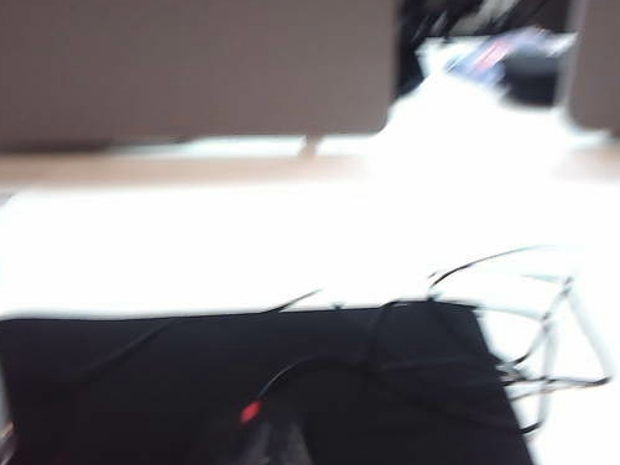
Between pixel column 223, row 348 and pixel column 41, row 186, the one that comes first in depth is pixel column 223, row 348.
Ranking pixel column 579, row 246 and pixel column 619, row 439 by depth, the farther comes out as pixel column 579, row 246.
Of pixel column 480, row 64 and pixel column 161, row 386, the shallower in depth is pixel column 161, row 386.
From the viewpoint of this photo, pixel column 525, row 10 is 2.794 metres away.
